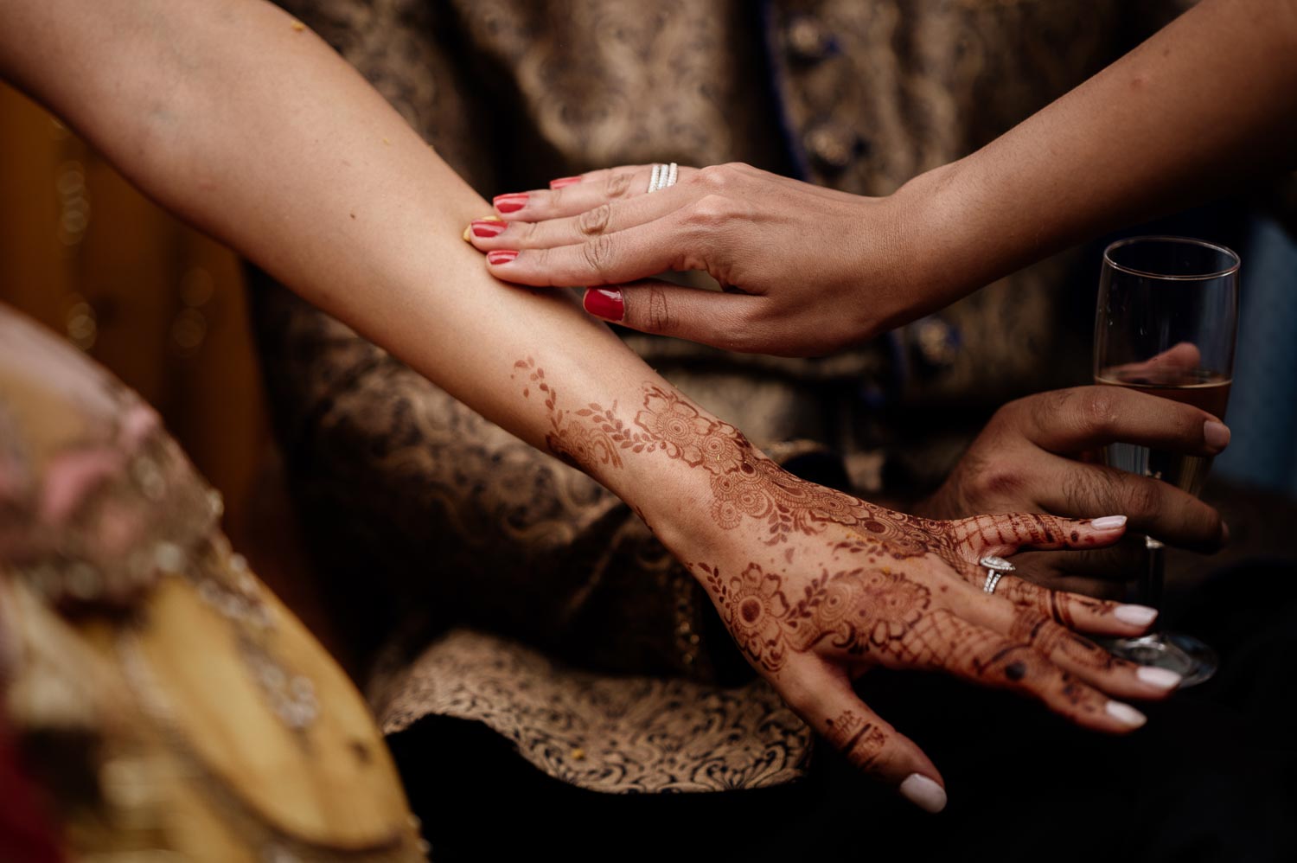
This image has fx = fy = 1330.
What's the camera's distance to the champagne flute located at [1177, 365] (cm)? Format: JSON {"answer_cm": 54.8}
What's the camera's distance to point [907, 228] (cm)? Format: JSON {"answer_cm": 54.1}
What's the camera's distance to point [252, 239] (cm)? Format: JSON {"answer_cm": 58.7}
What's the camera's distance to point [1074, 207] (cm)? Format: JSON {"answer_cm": 51.9}
